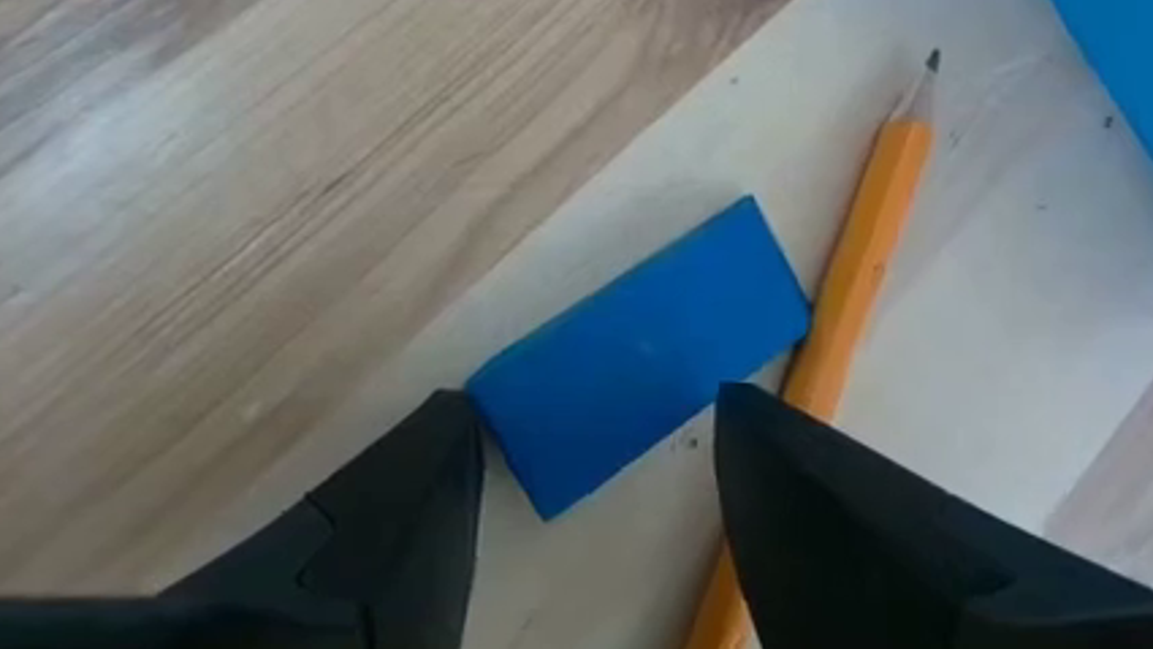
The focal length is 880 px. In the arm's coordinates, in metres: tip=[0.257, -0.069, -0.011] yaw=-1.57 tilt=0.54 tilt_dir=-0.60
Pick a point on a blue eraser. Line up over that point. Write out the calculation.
Blue eraser: pixel (590, 389)
Spot straight below the gripper: (591, 424)
Offset right in the image ≈ -0.001 m
Offset up in the image ≈ 0.004 m
Image right, in the arm's axes = (cos(yaw), sin(yaw)) = (cos(-1.57), sin(-1.57)) = (0.001, -1.000)
Image up, in the arm's axes = (-sin(yaw), cos(yaw)) = (1.000, 0.001)
Move = offset right · image right + offset up · image up = -0.001 · (0.001, -1.000) + 0.004 · (1.000, 0.001) = (0.004, 0.001) m
Goal = tip + move = (0.257, -0.069) + (0.004, 0.001) = (0.261, -0.068) m
Distance to move = √(0.004² + 0.001²) = 0.004 m
Lined up to begin with (within 0.02 m)? 0.004 < 0.02, so yes
